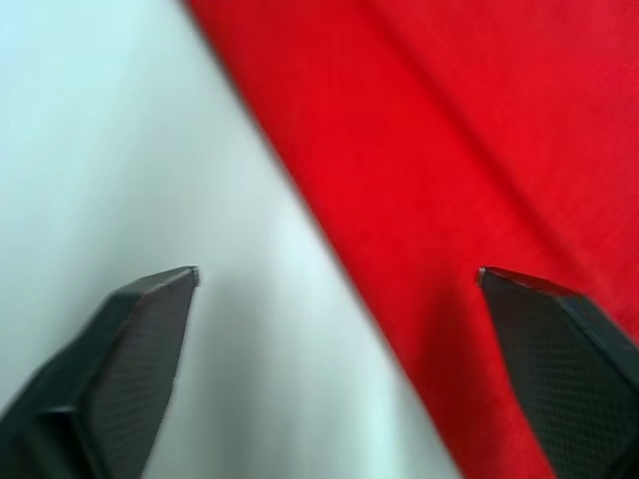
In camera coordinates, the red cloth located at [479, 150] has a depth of one hundred thirty-three millimetres.
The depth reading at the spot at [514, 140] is one hundred thirty-five millimetres.
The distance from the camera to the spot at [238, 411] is one hundred one millimetres.
